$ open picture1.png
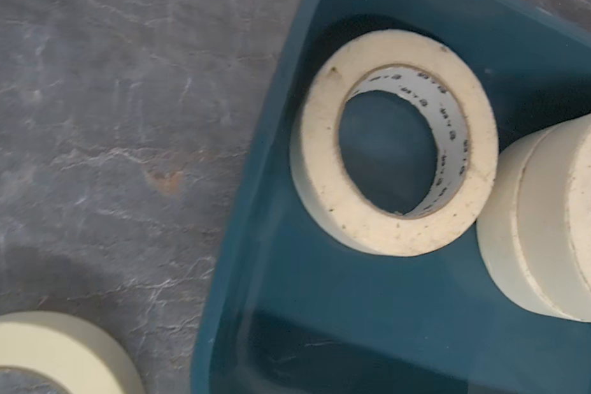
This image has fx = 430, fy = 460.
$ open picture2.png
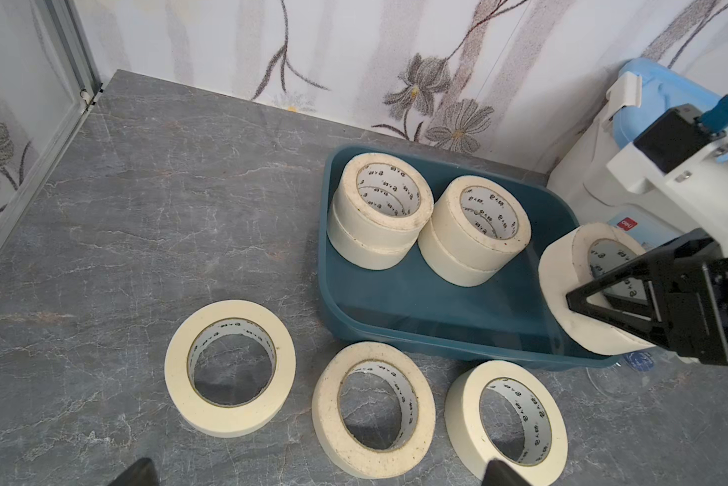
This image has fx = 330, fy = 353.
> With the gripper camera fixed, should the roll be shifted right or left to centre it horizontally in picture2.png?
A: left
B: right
B
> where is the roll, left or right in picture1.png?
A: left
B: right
B
